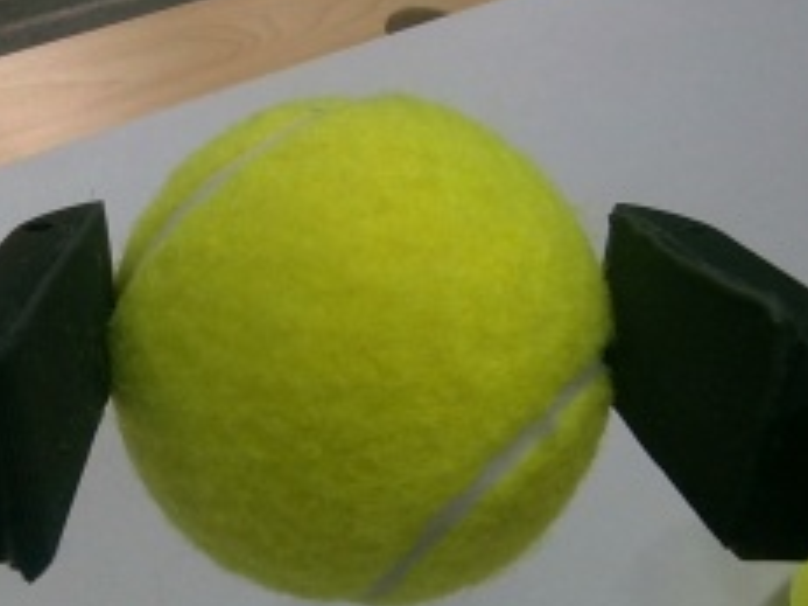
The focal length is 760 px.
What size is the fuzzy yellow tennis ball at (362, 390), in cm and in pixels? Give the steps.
Real size ≈ 6.5 cm
Endpoints: (362, 99), (362, 600)
Size in pixels = 600 - 99 = 501 px
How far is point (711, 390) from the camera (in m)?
0.086
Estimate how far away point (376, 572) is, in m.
0.095
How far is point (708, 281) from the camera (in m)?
0.087
